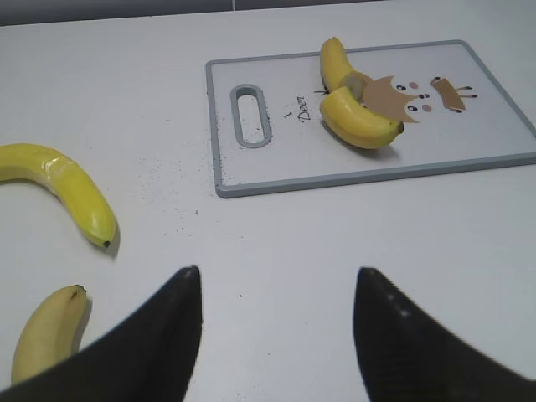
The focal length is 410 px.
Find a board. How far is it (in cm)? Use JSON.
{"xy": [252, 167], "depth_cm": 42.8}
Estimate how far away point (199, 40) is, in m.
0.587
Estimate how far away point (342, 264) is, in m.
0.363
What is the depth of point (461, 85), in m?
0.503
